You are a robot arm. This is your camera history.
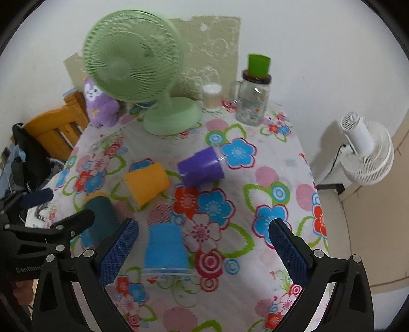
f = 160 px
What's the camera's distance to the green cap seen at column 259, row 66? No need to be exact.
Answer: Around 11 inches
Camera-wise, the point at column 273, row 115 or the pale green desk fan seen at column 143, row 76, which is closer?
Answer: The pale green desk fan seen at column 143, row 76
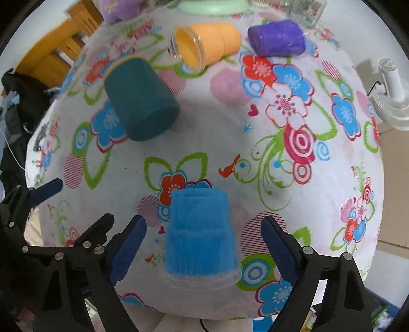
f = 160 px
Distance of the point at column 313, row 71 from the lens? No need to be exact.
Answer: Around 7 inches
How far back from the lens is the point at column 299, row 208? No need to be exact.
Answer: Around 6 inches
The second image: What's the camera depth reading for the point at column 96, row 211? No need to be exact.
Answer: Around 7 inches
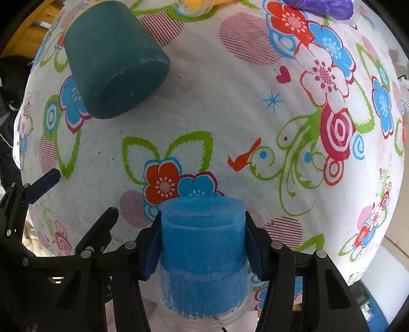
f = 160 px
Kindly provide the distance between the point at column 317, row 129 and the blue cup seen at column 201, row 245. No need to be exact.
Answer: Around 4 inches
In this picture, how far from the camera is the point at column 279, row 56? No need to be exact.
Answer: Around 3 inches
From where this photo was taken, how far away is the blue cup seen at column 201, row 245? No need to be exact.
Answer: Around 3 inches
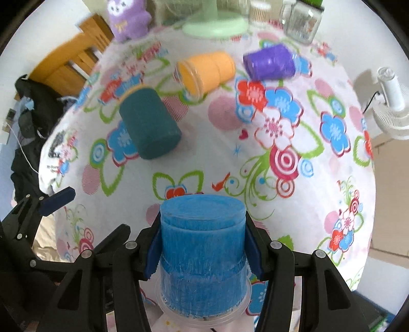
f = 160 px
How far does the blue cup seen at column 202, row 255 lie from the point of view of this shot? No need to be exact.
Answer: Around 3 inches
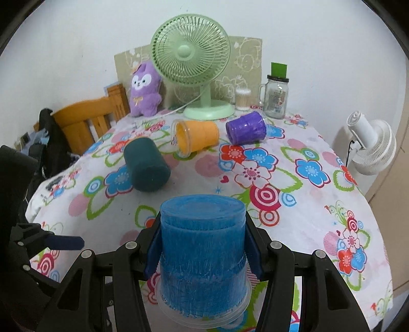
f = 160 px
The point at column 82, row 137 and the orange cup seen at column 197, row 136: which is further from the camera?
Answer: The point at column 82, row 137
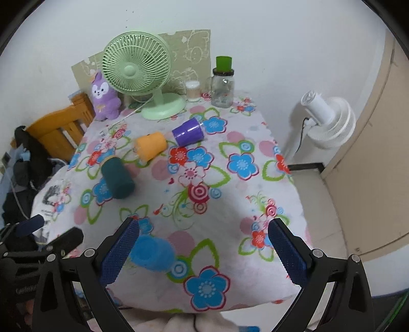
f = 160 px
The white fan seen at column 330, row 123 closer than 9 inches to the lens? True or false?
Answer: False
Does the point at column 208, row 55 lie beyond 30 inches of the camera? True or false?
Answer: False
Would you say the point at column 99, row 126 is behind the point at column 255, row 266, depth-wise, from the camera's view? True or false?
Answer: True
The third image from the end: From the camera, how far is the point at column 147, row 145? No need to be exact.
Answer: Around 7 inches
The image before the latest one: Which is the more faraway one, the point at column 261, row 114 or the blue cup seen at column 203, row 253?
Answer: The point at column 261, row 114
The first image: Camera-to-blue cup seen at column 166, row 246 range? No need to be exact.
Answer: Around 8 inches
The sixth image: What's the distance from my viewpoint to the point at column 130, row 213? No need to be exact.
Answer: Around 13 inches
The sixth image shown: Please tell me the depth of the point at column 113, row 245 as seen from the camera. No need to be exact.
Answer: Around 3 inches
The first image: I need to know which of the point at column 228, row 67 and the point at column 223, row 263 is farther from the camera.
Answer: The point at column 228, row 67
